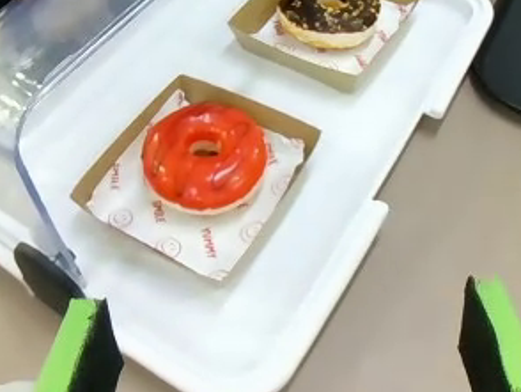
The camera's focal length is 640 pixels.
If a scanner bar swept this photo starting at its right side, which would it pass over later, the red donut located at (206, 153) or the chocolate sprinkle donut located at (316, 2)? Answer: the red donut
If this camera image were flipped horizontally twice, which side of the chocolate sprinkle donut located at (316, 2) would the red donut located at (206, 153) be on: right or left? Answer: left
